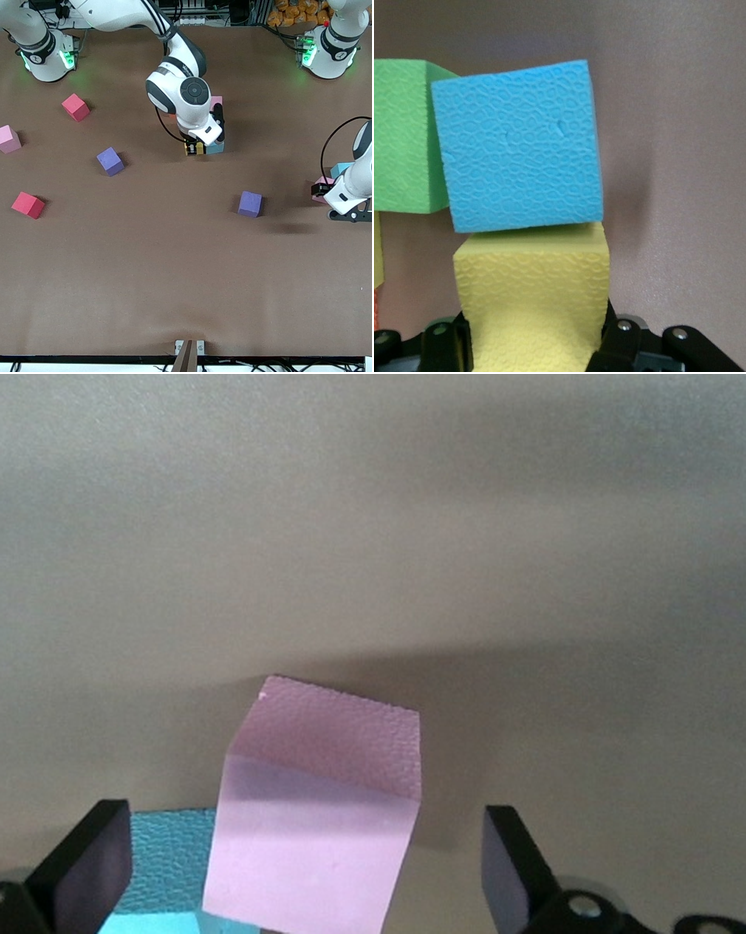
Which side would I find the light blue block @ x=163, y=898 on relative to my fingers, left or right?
left
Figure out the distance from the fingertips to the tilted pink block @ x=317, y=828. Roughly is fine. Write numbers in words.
two centimetres
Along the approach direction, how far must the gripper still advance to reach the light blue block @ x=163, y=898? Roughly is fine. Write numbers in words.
four centimetres
